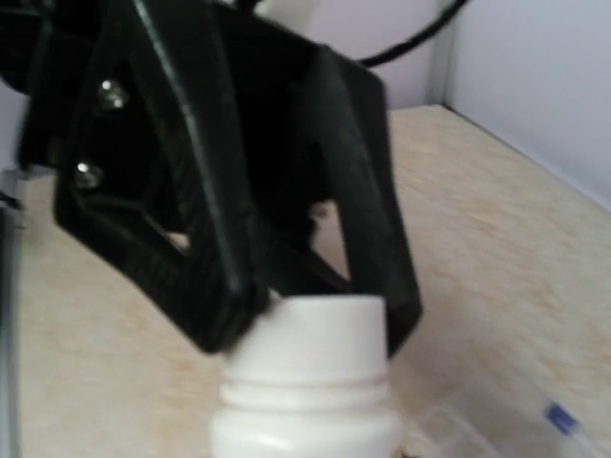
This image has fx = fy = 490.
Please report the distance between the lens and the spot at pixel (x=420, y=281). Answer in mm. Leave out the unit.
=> 475
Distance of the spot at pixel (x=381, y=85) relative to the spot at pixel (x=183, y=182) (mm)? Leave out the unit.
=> 73
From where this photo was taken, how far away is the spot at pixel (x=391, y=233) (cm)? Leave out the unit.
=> 9.2
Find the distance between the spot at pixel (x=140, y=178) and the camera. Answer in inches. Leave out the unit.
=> 4.5
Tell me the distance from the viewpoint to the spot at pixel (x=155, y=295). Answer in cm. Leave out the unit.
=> 8.5
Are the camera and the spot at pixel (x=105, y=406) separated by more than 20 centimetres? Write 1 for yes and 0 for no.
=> 1
